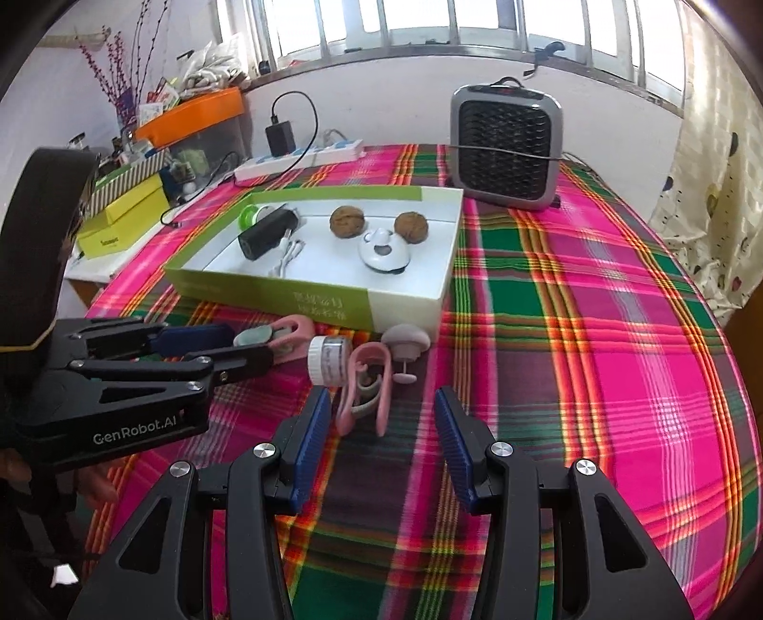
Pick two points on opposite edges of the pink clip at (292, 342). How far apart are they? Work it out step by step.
Real span ≈ 2.6 cm
Opposite edges: (286, 316), (297, 358)
Span in pixels = √((297 - 286)² + (358 - 316)²) = 43 px
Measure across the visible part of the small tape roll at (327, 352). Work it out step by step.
Real span ≈ 2.0 cm
Opposite edges: (307, 358), (347, 363)
Span in pixels = √((347 - 307)² + (363 - 358)²) = 40 px
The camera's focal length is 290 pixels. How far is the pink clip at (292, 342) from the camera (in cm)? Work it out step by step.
Distance from the camera = focal length × real span / span in pixels = 290 × 2.6 / 43 = 17.5 cm
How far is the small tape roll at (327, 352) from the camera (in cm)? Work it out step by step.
Distance from the camera = focal length × real span / span in pixels = 290 × 2.0 / 40 = 14.5 cm
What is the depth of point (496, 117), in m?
0.213
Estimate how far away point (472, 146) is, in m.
0.244
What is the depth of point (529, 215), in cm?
26.5
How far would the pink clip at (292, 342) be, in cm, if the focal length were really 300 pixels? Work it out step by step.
Distance from the camera = focal length × real span / span in pixels = 300 × 2.6 / 43 = 18.1 cm
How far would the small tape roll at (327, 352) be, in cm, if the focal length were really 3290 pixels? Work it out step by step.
Distance from the camera = focal length × real span / span in pixels = 3290 × 2.0 / 40 = 164.5 cm
